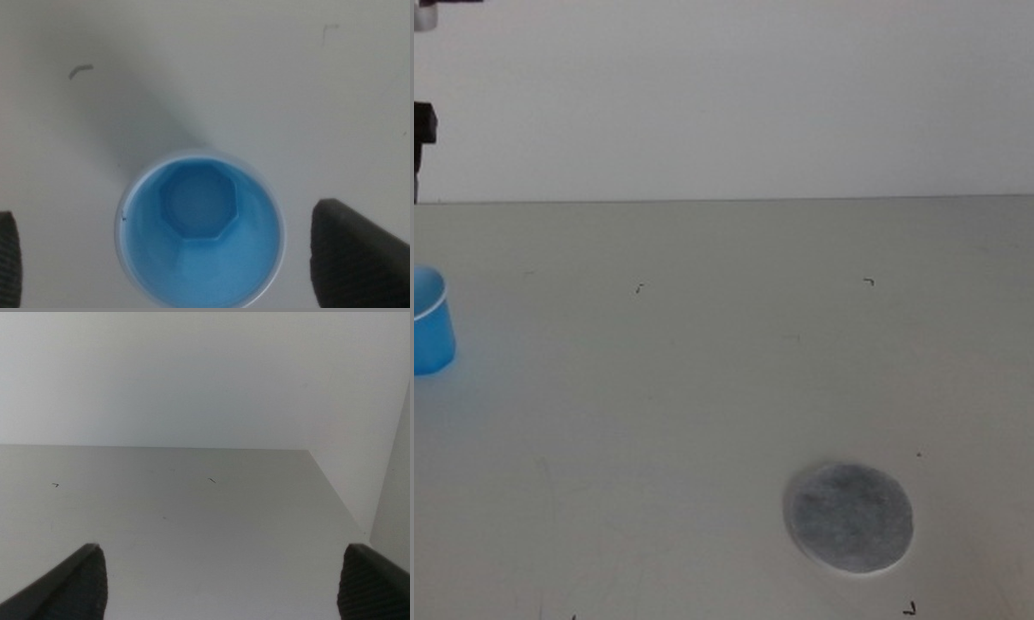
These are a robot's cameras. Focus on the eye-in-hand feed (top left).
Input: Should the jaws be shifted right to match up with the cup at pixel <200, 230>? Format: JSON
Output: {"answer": true}
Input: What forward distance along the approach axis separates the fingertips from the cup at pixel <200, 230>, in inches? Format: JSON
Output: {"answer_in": 5.1}
